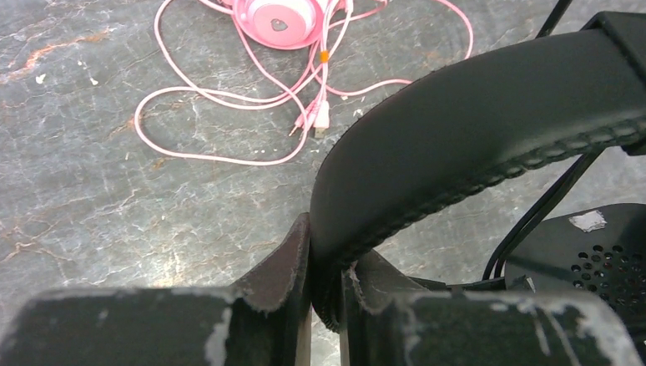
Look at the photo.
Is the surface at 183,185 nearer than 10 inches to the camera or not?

No.

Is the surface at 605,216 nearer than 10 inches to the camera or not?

Yes.

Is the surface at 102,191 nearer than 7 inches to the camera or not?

No.

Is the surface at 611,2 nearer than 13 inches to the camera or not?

No.

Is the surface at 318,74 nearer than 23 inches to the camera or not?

Yes.

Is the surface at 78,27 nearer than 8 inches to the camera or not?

No.

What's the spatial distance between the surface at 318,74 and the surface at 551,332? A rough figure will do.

Around 16 inches.

